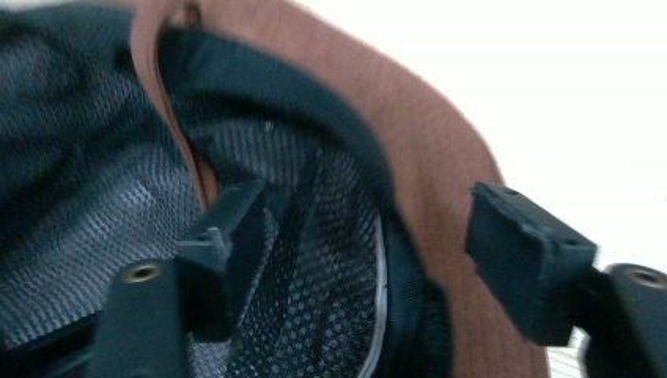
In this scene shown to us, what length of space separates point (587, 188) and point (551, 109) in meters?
0.052

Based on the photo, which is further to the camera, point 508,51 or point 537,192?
point 508,51

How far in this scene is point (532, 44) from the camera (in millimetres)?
225

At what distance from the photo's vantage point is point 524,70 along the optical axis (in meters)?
0.215

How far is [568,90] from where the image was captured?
20.9 cm

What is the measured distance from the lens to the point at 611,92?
0.209 m

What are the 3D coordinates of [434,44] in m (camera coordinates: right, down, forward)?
(0.066, -0.093, 0.221)

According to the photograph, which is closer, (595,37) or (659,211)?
(659,211)

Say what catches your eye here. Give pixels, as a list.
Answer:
- brown brim [441, 133]

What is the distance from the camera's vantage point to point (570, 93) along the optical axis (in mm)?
208

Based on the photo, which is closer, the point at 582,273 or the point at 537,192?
the point at 582,273

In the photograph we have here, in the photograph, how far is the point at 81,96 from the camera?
0.186m

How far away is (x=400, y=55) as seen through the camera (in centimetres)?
21.7

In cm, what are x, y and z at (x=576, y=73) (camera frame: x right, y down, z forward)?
(15.5, -7.3, 21.5)

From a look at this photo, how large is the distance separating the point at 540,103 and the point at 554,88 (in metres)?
0.016

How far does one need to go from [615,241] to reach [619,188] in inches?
1.25

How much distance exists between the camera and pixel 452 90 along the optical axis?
0.676 ft
